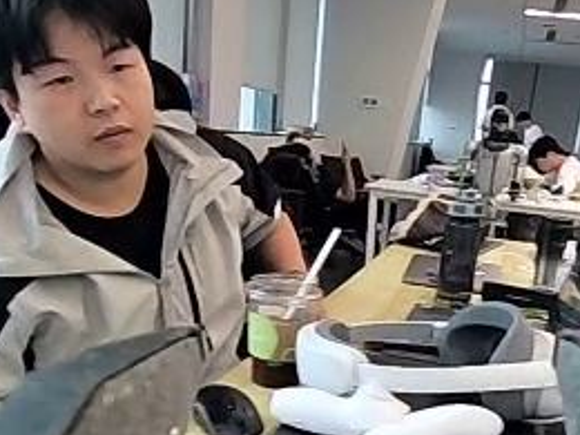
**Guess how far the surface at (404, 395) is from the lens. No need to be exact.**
26 inches

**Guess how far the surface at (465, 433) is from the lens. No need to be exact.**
22 inches

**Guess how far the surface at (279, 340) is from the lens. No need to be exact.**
31 inches

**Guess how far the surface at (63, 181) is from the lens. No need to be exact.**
32 inches

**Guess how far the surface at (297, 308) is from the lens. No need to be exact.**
32 inches

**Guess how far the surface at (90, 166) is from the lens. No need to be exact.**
31 inches

